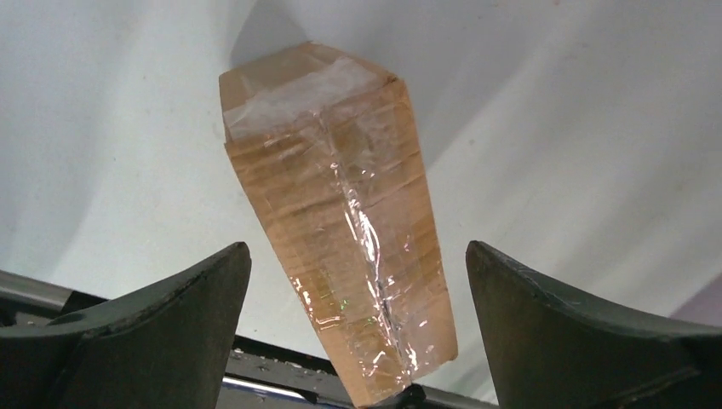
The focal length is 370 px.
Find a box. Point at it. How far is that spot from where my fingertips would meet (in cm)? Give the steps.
Where the fingertips would meet: at (357, 249), depth ~ 14.9 cm
Box: at (324, 152), depth ~ 14.6 cm
Ahead = object depth - fingertip depth = 14.6 - 14.9 = -0.3 cm
Right of the fingertips ~ -1.3 cm
Down from the fingertips ~ -3.9 cm
Total distance = sqrt(ahead**2 + right**2 + down**2) = sqrt((-0.3)**2 + (-1.3)**2 + (-3.9)**2) = 4.1 cm
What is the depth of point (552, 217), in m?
0.442
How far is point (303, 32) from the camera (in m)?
0.278
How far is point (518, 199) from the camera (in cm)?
41.4
